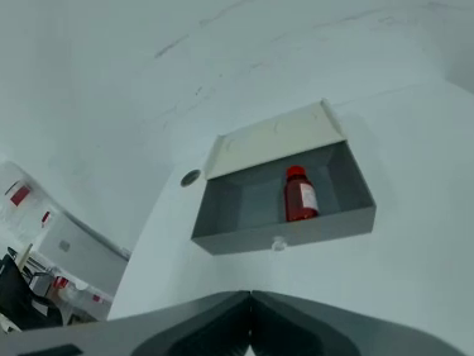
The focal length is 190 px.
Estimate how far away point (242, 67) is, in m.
0.401
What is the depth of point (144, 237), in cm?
41.6
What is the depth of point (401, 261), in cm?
16.9
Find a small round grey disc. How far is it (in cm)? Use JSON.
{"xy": [190, 176], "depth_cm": 51.6}
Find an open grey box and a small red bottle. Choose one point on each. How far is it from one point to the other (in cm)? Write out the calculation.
Open grey box: at (276, 233), depth ≈ 22.2 cm
Small red bottle: at (300, 193), depth ≈ 24.0 cm
Gap in the image plane ≈ 5.9 cm
Depth gap = 24.0 - 22.2 = 1.8 cm
Total distance = √(gap in the image plane² + depth gap²) = √(5.9² + 1.8²) = 6.2 cm
